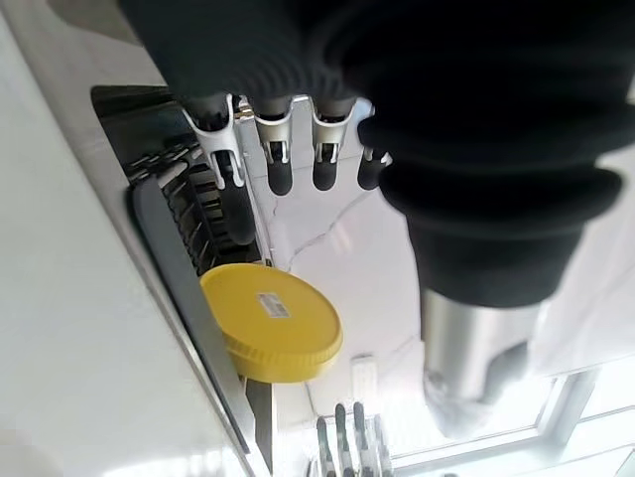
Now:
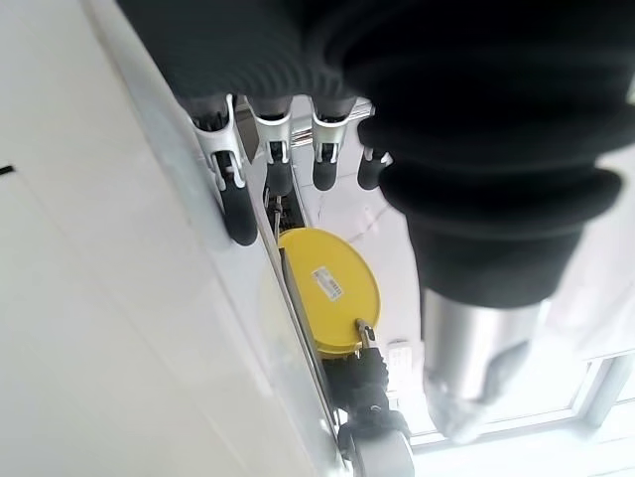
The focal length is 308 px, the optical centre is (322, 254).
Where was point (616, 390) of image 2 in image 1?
[581, 407]
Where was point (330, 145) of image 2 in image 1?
on the gripper
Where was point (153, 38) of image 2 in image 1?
on the gripper
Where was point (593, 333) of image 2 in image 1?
[560, 348]
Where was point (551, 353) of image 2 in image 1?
hidden
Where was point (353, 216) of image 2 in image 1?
[312, 215]
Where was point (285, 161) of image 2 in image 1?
on the gripper
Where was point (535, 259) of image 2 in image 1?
on the gripper
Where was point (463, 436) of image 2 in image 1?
on the gripper
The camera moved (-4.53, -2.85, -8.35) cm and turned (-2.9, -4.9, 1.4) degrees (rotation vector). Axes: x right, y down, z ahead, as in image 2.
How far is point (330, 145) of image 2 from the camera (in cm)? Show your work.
In image 1: it moves with the camera, so can't triangulate
Estimated depth ≈ 14.6 cm
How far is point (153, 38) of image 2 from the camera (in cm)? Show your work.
In image 1: it moves with the camera, so can't triangulate
Estimated depth ≈ 6.2 cm
